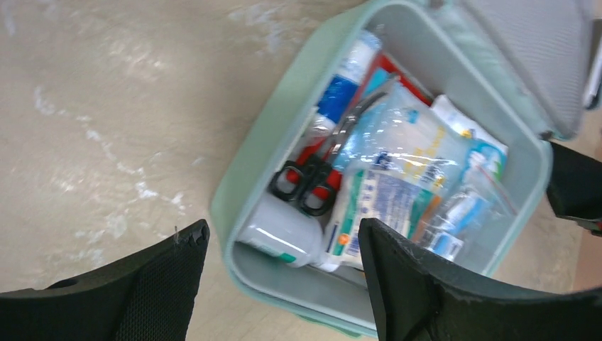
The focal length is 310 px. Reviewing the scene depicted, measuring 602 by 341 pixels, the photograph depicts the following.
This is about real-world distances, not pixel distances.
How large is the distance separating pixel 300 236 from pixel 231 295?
107 millimetres

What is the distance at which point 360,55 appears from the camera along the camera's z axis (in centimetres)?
23.5

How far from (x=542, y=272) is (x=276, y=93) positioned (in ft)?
1.695

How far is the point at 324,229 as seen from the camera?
0.896 ft

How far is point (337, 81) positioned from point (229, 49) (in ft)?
0.287

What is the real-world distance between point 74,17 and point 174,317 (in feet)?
0.677

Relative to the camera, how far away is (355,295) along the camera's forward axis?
0.281m

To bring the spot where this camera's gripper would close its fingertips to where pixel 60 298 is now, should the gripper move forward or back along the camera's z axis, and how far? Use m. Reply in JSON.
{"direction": "back", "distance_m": 0.091}

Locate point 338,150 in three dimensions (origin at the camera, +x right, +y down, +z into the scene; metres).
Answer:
(0.029, -0.020, 0.263)

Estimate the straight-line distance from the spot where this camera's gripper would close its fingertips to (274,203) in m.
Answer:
0.091

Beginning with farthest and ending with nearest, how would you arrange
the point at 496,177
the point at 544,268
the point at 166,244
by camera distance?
the point at 544,268
the point at 496,177
the point at 166,244

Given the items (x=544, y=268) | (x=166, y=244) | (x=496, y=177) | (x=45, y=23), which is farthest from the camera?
(x=544, y=268)

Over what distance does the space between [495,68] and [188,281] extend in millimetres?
245

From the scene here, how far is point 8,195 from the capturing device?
0.210 metres

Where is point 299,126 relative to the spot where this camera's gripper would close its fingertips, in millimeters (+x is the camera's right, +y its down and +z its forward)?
(4, -54, 41)

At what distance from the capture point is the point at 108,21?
20.5cm

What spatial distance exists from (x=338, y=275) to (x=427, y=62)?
20.6 cm

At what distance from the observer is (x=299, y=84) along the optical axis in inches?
8.36

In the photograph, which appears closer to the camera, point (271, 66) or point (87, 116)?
point (87, 116)

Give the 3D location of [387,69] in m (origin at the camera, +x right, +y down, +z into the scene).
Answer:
(0.073, -0.091, 0.269)

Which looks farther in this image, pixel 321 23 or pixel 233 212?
pixel 321 23

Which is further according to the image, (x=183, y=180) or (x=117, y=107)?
(x=183, y=180)

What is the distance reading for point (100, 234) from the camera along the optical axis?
23.7 cm

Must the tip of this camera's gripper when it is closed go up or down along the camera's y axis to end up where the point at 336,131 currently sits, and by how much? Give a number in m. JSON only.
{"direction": "up", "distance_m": 0.061}

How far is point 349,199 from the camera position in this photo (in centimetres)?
26.0

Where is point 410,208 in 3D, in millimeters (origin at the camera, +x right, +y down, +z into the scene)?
(96, 32, 278)

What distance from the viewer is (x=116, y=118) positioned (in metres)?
0.221
